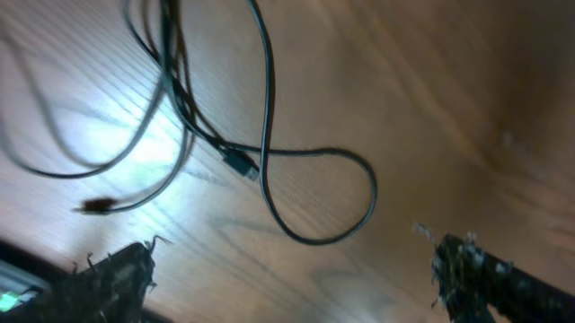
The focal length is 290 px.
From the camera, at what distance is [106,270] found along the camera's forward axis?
6.6cm

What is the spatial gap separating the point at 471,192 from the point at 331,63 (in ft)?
0.716

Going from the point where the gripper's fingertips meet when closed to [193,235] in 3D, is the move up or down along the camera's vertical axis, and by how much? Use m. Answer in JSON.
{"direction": "down", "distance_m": 0.049}

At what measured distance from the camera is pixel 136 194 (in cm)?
30.2

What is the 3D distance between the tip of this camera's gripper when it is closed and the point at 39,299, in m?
0.062

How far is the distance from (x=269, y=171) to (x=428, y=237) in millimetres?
208

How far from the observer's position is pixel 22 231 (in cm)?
31.1

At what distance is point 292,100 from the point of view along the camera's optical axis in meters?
0.277

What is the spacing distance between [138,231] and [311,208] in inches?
7.55

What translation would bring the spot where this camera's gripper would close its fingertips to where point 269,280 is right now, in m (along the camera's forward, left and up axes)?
(0.260, 0.018, -0.112)

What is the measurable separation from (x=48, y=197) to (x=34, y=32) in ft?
0.525

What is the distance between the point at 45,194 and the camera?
0.297m

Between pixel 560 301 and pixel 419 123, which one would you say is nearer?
pixel 560 301

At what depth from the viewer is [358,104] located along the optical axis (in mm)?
282

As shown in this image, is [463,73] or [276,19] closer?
[276,19]

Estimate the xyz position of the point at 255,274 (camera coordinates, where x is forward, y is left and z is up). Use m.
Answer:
(0.351, 0.035, -0.139)

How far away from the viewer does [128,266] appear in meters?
0.073

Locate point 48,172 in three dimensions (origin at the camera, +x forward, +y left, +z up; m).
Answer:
(0.288, 0.236, -0.012)

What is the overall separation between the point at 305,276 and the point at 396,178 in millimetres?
161

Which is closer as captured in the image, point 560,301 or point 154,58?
point 560,301

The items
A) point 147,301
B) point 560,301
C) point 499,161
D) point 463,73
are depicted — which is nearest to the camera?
point 560,301

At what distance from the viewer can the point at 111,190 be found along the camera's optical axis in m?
0.299

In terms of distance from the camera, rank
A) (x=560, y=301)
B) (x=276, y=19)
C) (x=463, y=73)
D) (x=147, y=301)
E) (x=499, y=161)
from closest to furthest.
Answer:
(x=560, y=301) → (x=276, y=19) → (x=463, y=73) → (x=499, y=161) → (x=147, y=301)

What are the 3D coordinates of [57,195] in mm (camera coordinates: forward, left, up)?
(297, 234, -36)

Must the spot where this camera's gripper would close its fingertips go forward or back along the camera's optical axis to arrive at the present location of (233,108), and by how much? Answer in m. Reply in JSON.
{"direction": "forward", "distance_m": 0.181}

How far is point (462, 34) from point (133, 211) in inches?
14.50

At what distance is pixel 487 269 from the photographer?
0.075 m
